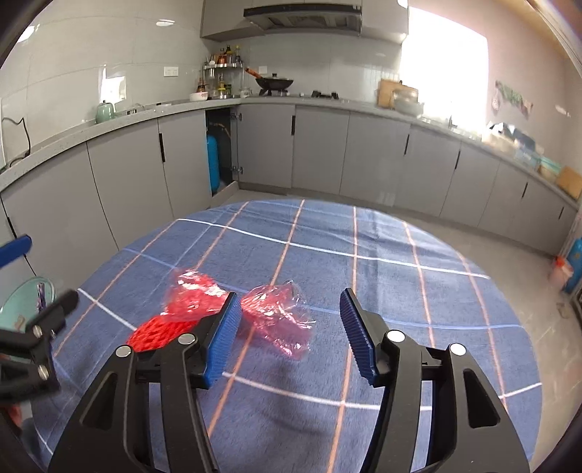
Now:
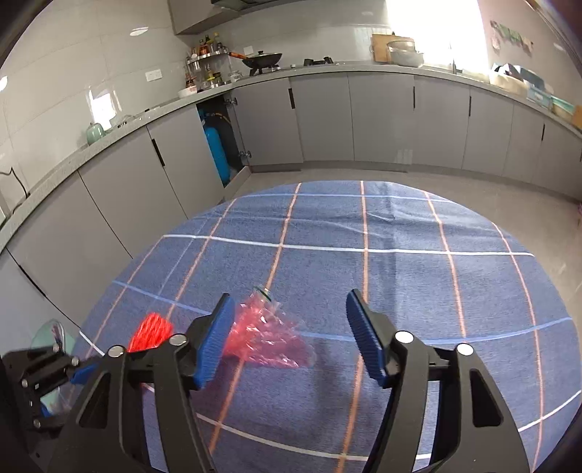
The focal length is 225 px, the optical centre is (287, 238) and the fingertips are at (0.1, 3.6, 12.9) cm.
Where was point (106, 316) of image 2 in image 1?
[115, 276]
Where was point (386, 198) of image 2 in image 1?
[373, 222]
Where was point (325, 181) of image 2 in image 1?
[325, 202]
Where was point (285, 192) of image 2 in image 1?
[292, 204]
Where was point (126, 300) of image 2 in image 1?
[139, 266]
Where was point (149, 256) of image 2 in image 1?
[165, 233]
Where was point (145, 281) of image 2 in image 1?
[161, 252]
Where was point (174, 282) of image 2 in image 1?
[191, 256]
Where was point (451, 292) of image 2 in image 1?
[419, 293]
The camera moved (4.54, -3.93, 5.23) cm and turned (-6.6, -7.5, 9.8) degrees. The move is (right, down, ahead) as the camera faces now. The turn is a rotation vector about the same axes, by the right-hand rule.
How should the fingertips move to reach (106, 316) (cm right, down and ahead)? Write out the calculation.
In image 1: (115, 276)
Lens distortion: too large to triangulate
Depth ≈ 19.4 cm
Right of the camera ≈ -22.0 cm
Down from the camera ≈ 9.4 cm
From the fingertips = (right, down, depth) - fingertips = (-22.0, 9.4, 19.4) - (0.1, 3.6, 12.9) = (-22.1, 5.8, 6.5) cm
Would closing now pinch that exact spot? no
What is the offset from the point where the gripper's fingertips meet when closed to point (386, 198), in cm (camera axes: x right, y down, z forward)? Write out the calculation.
In image 1: (373, 222)
Lens distortion: small
Corrected for the turn = (373, 222) rotated by (6.6, 7.5, -9.8) degrees = (404, 176)
Shift in y = 176 - 198 = -22 px
Pixels from centre = 176 - 238 = -62 px
Depth = (focal length × move down - pixels from centre × move ahead) / shift = (225 × (-3.93) - (-62) × 5.23) / (-22) = (-884.25 - (-324.26)) / (-22) = -559.99 / (-22) = 25.5 cm
Right of the camera ≈ 12.2 cm
Down from the camera ≈ -5.0 cm
From the fingertips = (right, down, depth) - fingertips = (12.2, -5.0, 25.5) - (0.1, 3.6, 12.9) = (12.1, -8.6, 12.6) cm
Would closing now pinch that exact spot? no
